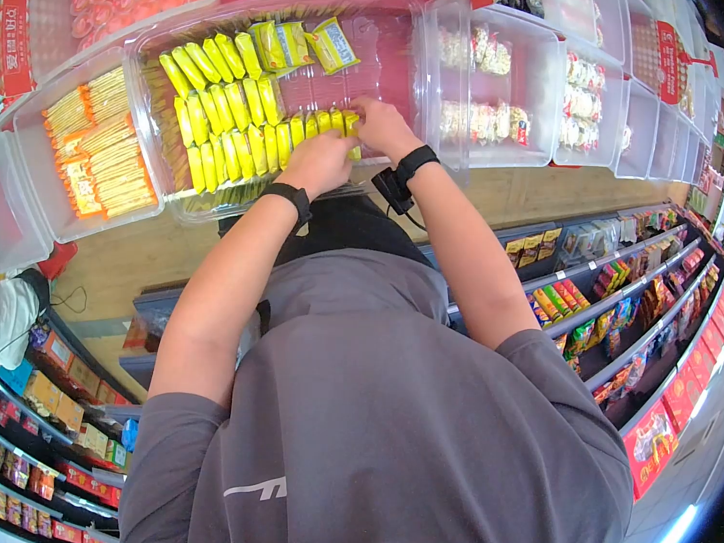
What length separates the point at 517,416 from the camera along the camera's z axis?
19.0 centimetres

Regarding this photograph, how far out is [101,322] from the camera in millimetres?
1470

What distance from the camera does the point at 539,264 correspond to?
1.972m

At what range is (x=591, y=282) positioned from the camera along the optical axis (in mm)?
1862

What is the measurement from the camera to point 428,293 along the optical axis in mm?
433

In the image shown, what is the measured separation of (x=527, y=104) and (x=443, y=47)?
316 mm

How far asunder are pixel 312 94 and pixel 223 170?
0.720ft

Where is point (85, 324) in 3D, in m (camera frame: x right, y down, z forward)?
(-2.005, 0.425, 1.458)

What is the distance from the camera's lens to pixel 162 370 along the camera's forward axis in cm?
22.1

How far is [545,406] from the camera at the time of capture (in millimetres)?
194

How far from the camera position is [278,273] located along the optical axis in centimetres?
41.0

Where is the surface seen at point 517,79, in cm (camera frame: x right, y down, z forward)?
(39.7, -45.7, 54.4)

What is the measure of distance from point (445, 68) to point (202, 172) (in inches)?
19.30

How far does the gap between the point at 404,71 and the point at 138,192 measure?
55.1cm

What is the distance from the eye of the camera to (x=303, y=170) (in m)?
0.392

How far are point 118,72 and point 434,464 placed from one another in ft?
2.275

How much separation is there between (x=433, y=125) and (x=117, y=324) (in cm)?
213.2

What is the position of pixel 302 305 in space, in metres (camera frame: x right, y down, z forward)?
(-0.074, 0.043, 0.366)
